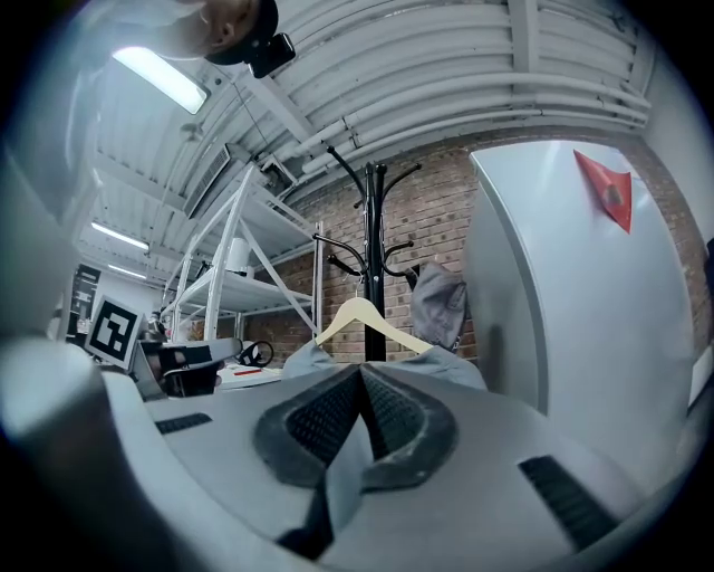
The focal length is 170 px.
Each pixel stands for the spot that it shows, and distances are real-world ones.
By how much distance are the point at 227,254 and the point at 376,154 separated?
1.306 metres

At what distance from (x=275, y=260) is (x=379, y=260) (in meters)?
1.225

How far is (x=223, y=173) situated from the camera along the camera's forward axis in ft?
3.801

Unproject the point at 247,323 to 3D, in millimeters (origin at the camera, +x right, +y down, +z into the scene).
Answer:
(-1094, 388, 1449)

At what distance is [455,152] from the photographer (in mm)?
909

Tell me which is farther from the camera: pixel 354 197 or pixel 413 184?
pixel 354 197

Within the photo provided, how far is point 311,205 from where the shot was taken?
142.2 cm

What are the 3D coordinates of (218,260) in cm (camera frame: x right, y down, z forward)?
(-52.7, -8.5, 52.0)

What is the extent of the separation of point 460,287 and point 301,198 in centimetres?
168.1

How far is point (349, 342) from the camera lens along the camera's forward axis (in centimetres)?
94.2

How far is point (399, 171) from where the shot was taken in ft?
3.541

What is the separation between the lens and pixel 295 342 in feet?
3.682

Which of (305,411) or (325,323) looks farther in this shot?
(325,323)

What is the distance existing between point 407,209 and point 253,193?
0.893 m

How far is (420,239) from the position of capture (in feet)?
2.953

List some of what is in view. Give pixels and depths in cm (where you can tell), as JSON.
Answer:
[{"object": "hanger", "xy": [364, 320]}, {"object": "rack", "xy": [375, 246], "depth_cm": 40.6}]

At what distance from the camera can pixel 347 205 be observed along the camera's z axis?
4.012ft

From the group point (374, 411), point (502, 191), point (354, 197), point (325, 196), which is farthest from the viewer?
point (325, 196)
